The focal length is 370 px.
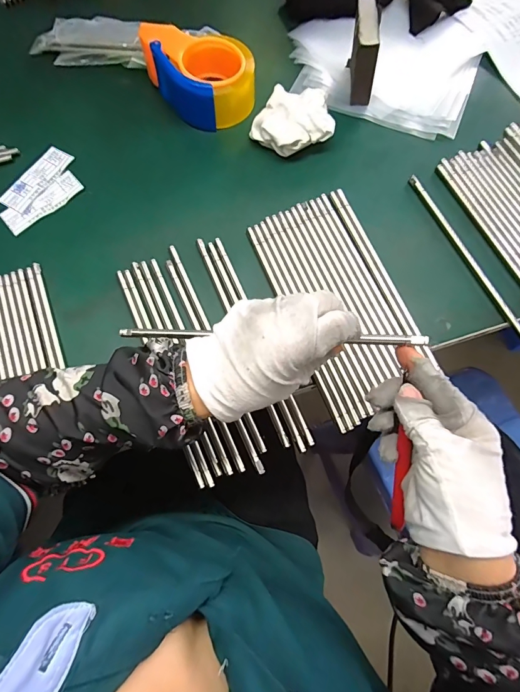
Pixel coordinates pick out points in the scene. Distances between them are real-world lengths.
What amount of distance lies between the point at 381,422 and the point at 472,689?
0.173 metres

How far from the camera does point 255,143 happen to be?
463 millimetres

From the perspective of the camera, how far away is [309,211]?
1.399 ft

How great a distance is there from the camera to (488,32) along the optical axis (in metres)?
0.495

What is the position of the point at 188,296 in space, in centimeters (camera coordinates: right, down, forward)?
(-7.6, -5.3, 39.9)

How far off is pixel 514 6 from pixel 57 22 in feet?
2.023

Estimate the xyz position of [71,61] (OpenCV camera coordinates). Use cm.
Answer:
(-25.4, -38.4, 50.3)

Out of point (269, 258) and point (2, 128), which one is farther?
point (2, 128)

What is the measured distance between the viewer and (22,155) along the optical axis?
46.7cm

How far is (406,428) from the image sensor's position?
0.252m

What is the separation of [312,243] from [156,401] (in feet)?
0.860

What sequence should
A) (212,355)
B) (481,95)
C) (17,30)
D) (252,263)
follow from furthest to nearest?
1. (17,30)
2. (481,95)
3. (252,263)
4. (212,355)

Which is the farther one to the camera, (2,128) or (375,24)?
(2,128)

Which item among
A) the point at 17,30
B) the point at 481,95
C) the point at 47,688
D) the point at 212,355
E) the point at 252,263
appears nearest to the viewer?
the point at 47,688

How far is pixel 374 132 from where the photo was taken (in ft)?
1.523

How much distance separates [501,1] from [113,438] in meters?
0.730

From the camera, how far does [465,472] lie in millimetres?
226

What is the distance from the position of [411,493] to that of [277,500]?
27.1 centimetres

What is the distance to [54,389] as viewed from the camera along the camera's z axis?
252 mm

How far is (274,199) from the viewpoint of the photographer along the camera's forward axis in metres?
0.433

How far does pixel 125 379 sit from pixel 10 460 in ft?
0.294

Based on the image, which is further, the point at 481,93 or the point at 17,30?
the point at 17,30

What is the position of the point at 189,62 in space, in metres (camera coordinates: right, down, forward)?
(-0.085, -0.342, 0.450)
